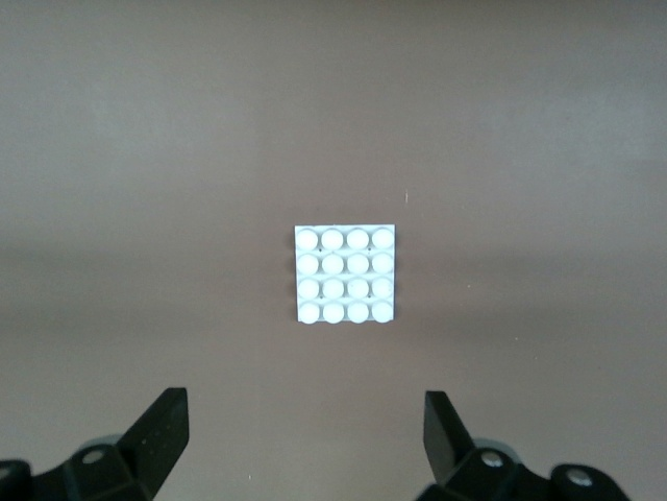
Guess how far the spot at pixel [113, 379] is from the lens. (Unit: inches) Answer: Approximately 22.0 inches
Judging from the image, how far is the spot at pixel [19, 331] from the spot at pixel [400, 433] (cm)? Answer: Approximately 54.6 centimeters
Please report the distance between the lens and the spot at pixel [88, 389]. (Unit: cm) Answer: Approximately 56.1 centimeters
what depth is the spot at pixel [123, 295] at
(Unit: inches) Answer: Approximately 21.2 inches
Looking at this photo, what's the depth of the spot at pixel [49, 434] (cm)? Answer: Approximately 57.2 centimeters
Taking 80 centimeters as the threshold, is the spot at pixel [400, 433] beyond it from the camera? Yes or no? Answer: No
